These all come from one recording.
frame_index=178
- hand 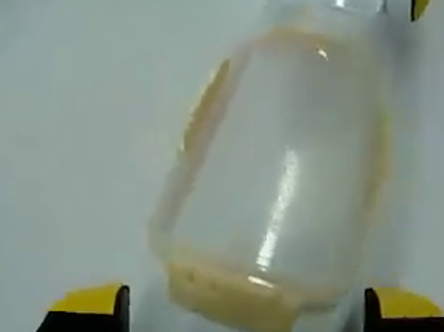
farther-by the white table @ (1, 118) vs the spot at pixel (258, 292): 0.085 meters
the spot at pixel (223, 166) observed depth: 0.185 meters
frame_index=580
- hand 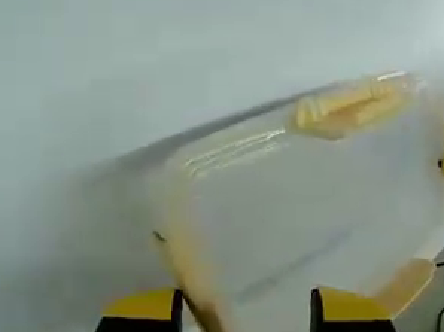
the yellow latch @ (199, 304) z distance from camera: 0.116 meters
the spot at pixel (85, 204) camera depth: 0.154 meters
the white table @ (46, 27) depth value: 0.138 meters
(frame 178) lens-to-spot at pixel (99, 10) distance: 0.296 meters
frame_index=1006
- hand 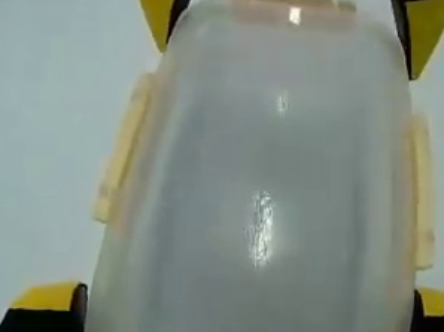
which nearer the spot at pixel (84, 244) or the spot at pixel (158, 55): The spot at pixel (84, 244)
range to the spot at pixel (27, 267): 0.170 meters
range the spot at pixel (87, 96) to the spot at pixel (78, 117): 0.017 meters
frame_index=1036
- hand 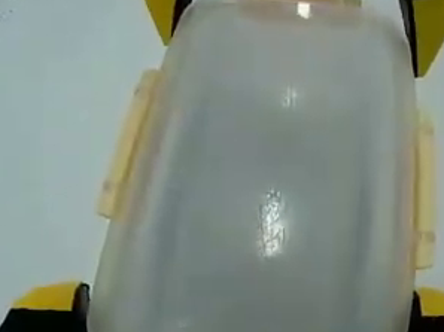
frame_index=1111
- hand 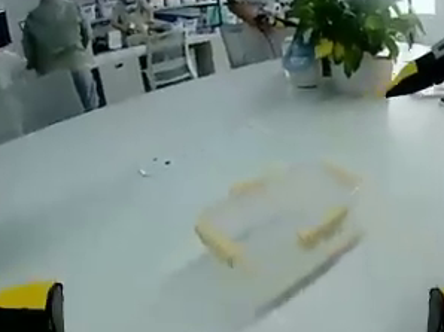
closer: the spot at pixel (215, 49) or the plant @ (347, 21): The plant @ (347, 21)
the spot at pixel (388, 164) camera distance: 0.480 meters
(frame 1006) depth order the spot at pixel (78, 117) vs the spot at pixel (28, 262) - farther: The spot at pixel (78, 117)
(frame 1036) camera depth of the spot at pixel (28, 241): 0.182 meters
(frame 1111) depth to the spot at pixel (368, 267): 0.304 meters
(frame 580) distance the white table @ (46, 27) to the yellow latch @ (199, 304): 0.154 meters
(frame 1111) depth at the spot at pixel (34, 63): 2.228 meters
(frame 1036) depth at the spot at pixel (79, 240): 0.178 meters
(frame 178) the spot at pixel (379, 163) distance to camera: 0.174 meters
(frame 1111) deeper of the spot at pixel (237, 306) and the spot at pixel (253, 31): The spot at pixel (253, 31)
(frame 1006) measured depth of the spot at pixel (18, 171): 0.196 meters
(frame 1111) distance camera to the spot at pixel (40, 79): 1.286 meters
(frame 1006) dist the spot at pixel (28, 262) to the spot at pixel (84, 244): 0.047 meters
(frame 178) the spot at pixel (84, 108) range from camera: 0.222 meters
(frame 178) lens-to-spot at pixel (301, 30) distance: 0.241 meters
